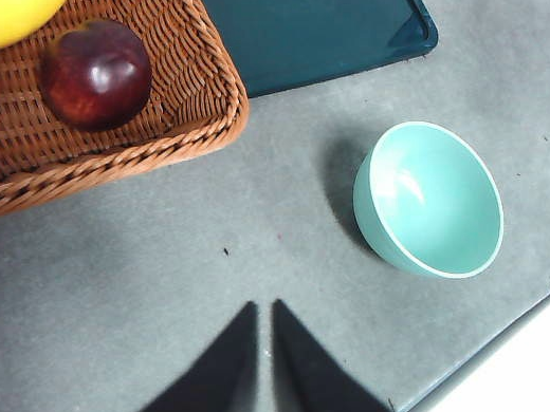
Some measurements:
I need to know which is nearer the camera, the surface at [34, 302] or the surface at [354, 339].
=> The surface at [34, 302].
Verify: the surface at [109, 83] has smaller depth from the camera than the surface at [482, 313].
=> Yes.
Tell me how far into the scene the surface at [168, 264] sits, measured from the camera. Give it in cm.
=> 31.2 cm.
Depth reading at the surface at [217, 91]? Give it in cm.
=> 30.4 cm.
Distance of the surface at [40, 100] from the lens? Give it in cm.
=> 30.3 cm.
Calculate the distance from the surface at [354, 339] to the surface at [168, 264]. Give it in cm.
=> 14.6 cm.
